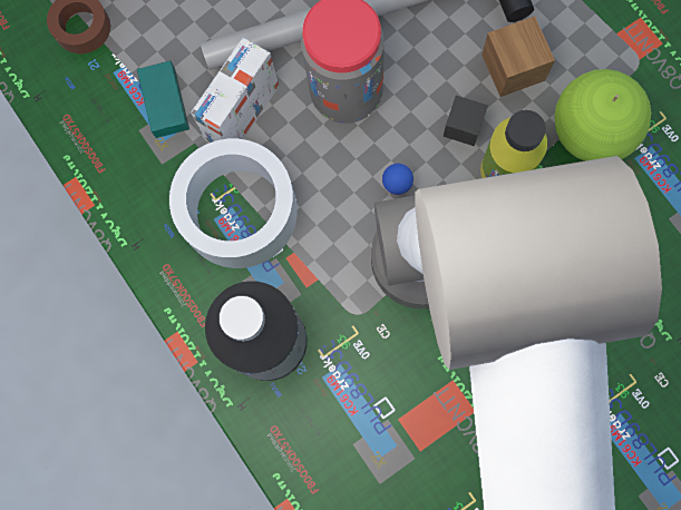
**In this picture, how far from the camera is the point at 278,372? Use a full sentence.**
The point at 278,372 has a depth from the camera of 27.6 in.

**Between the point at 467,233 and the cube at 465,120, which is at greater depth? Use a full sentence.**
In terms of distance to the camera, between the point at 467,233 and the cube at 465,120 the larger belongs to the cube at 465,120.

**How much is the distance from the cube at 465,120 to the point at 278,372? Use a full sentence.**
From the cube at 465,120 to the point at 278,372 it is 10.7 in.

**Is the point at 512,168 out past 40 in from the camera?**
no

